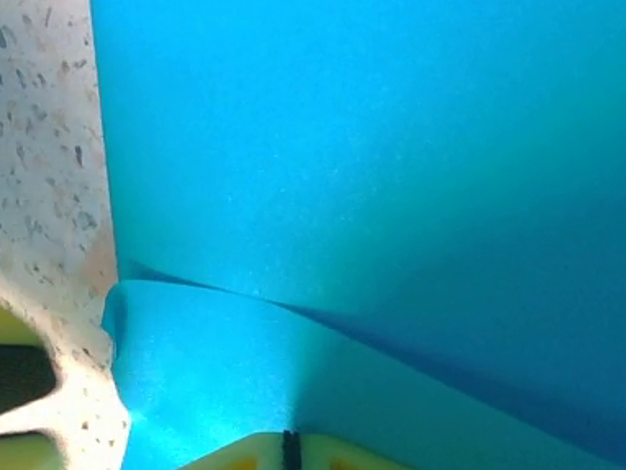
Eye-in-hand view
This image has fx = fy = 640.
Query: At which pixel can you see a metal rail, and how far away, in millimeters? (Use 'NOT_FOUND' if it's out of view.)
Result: NOT_FOUND
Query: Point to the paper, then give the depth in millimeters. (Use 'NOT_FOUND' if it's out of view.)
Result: column 449, row 45, 65 millimetres
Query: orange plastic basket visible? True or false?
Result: false
